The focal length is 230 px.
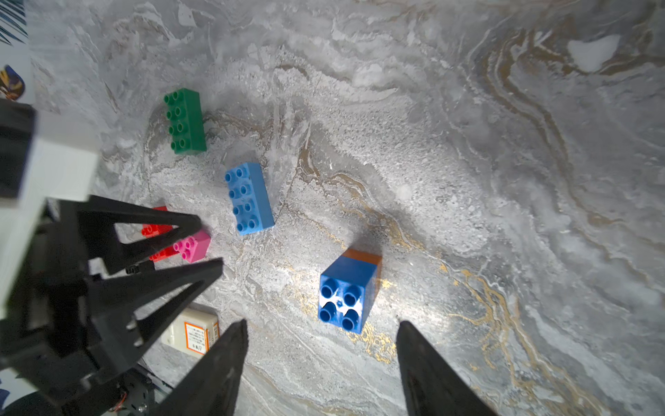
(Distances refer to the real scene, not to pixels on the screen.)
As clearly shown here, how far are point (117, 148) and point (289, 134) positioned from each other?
30.9 cm

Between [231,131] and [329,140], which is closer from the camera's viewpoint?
[329,140]

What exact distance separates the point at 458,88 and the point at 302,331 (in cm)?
24.5

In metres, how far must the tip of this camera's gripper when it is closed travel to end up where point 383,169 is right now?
0.132

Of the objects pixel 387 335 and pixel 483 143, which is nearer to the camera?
pixel 483 143

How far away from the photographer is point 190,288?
0.186 m

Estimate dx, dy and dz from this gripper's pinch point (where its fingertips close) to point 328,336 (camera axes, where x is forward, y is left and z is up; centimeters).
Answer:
(13.4, -0.5, -7.1)

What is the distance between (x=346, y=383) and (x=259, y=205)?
18.3 cm

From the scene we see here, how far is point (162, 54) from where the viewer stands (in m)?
0.291

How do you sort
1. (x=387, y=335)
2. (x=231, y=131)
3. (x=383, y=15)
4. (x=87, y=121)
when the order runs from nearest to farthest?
(x=383, y=15)
(x=387, y=335)
(x=231, y=131)
(x=87, y=121)

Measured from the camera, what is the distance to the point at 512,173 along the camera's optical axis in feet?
0.509

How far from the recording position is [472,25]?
0.513 feet

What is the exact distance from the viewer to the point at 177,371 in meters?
0.345

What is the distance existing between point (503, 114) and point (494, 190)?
4.7 cm

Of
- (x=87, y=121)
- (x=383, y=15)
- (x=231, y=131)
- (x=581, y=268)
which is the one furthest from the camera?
(x=87, y=121)

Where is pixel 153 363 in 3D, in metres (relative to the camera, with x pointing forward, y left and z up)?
(0.369, 0.269, -0.237)

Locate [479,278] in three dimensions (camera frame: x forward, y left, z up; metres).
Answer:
(0.170, -0.115, -0.051)

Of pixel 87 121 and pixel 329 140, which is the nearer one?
pixel 329 140

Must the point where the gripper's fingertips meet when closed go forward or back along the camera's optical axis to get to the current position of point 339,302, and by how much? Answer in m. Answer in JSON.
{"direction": "forward", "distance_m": 0.060}

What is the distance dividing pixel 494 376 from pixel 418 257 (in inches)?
3.75

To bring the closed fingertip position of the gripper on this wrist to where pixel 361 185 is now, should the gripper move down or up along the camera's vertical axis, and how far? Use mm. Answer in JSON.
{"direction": "up", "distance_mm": 65}

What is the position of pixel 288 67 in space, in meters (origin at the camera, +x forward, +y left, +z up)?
(0.218, 0.032, 0.119)

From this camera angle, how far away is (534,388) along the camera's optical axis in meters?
0.162

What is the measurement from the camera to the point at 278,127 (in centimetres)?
23.0

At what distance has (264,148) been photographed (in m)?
0.240

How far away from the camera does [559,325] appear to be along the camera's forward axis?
0.153 metres

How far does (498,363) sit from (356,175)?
168 mm
